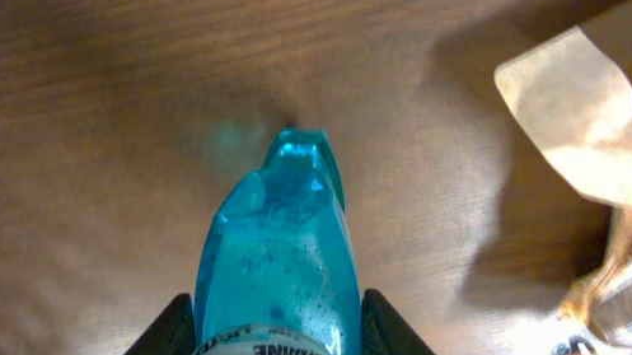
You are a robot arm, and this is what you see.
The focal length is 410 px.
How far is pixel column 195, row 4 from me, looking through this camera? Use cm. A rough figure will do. 20 cm
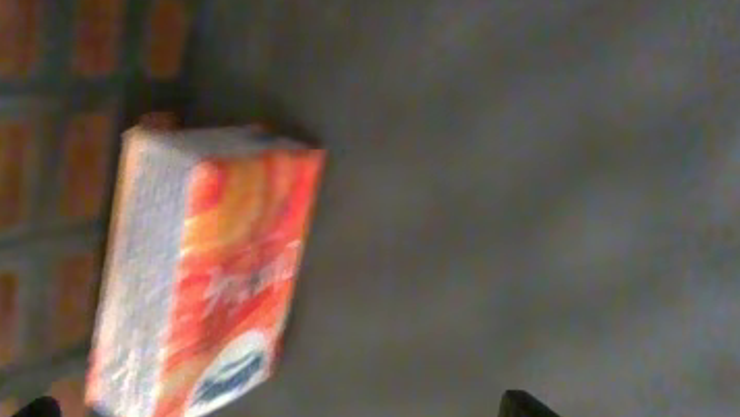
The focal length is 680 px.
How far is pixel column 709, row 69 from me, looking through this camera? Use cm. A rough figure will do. 15 cm
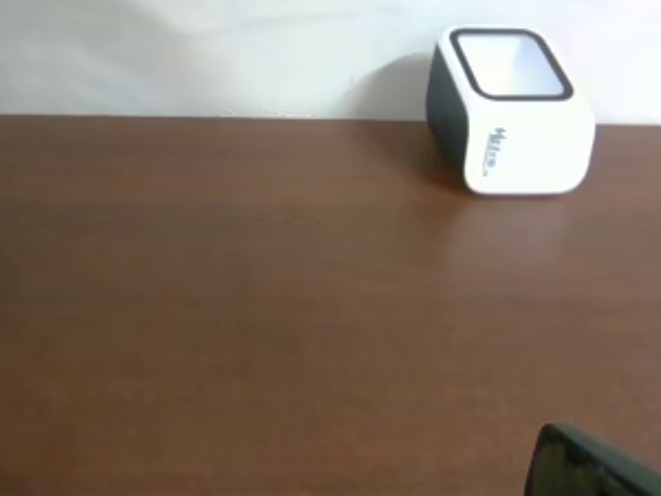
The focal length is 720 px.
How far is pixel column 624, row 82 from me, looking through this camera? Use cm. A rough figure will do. 68 cm
